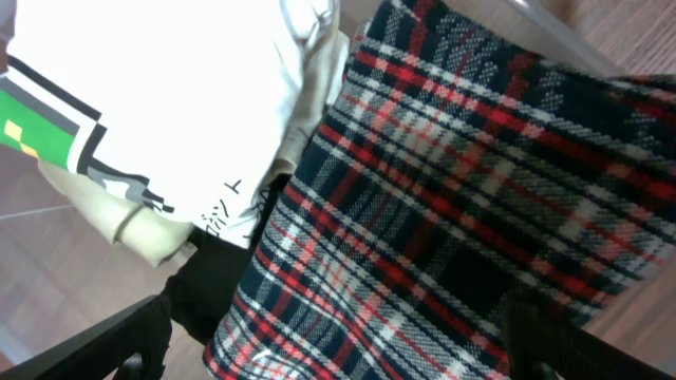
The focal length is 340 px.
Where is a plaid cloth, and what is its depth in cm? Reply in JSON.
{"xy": [480, 194], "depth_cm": 12.4}
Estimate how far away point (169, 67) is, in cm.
18.4
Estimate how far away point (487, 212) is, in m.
0.123
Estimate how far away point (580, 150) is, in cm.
10.9
